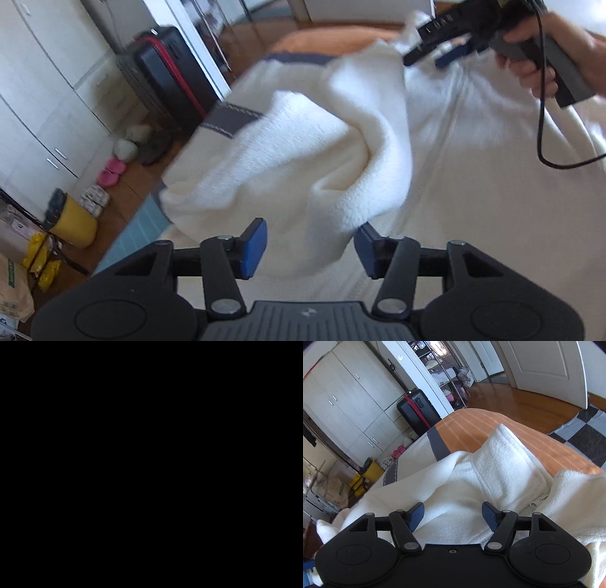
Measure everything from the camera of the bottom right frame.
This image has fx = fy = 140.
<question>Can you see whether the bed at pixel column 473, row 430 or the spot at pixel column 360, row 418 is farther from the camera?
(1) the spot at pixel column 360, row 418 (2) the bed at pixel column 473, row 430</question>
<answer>(1)</answer>
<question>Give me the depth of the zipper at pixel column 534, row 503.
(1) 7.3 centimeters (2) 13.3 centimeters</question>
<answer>(2)</answer>
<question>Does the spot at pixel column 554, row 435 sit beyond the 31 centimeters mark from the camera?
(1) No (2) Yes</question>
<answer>(2)</answer>
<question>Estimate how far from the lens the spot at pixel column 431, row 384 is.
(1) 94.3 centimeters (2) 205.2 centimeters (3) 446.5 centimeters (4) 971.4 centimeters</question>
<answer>(1)</answer>
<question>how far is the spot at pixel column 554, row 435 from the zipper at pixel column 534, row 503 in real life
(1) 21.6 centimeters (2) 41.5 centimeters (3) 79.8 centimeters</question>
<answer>(3)</answer>
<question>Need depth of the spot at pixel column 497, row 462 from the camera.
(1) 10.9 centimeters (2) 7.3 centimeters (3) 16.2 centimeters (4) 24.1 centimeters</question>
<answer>(3)</answer>
